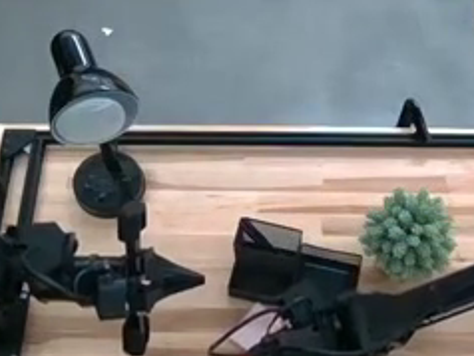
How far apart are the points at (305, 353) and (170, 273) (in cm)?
19.1
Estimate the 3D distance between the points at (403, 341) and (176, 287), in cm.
28.0
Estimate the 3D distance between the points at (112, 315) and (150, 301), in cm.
6.5
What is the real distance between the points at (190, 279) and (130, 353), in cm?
11.8
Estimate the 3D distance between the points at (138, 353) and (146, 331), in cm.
5.6
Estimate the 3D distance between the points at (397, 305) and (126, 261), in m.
0.327
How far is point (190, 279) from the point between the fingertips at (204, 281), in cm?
1.9
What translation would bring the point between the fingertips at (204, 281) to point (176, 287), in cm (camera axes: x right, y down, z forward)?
-3.4, 0.7, -1.1
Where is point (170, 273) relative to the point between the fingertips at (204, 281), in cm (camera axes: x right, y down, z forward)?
-4.0, -1.1, -1.7
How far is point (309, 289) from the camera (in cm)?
87.2
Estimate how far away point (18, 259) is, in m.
0.693
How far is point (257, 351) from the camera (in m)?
0.867
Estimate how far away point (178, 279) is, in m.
0.784
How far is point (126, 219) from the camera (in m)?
0.743
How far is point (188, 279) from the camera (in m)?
0.787
